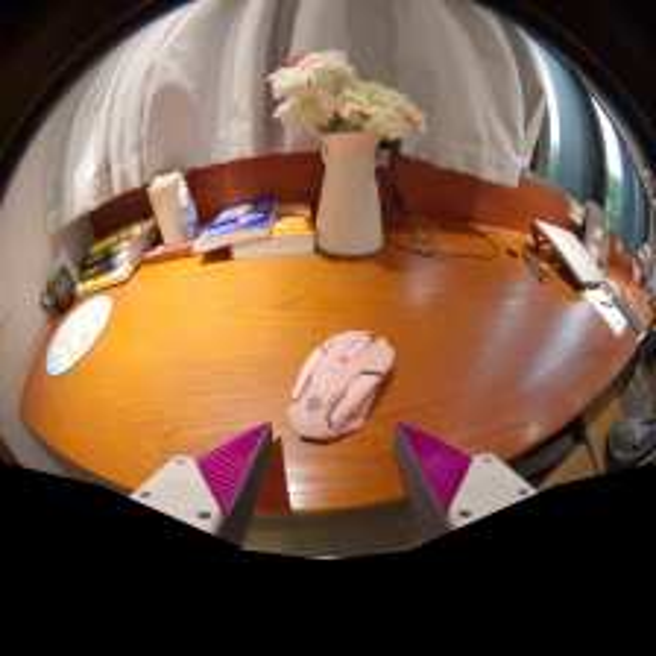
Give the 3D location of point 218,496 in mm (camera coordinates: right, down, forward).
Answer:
(-42, 65, 75)

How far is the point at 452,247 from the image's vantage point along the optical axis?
0.483 metres

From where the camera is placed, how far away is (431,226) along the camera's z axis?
573 millimetres

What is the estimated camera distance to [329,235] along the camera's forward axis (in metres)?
0.415

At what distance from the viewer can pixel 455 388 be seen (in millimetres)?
232

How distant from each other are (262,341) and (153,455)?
17.6 centimetres

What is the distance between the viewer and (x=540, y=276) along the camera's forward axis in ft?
1.351

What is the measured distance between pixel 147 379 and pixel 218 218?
1.292ft

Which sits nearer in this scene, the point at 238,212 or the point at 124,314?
the point at 124,314

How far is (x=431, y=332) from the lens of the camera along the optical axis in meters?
0.292

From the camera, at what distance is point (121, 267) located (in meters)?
0.403

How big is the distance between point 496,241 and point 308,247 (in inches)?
19.88

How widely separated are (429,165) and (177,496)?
0.717 metres

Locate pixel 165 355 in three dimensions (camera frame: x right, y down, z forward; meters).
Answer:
(-0.198, 0.035, 0.265)

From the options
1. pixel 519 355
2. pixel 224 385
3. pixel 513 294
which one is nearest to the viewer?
pixel 224 385

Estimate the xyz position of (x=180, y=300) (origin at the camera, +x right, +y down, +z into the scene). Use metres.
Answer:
(-0.230, -0.042, 0.349)

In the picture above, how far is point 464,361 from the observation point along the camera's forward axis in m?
0.257

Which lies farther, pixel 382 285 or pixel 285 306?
pixel 382 285

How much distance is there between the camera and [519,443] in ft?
0.573

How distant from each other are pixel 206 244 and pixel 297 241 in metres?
0.164

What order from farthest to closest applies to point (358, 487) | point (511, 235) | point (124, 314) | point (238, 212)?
point (511, 235), point (238, 212), point (124, 314), point (358, 487)

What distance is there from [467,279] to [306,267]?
274mm

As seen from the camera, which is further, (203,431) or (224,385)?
(224,385)
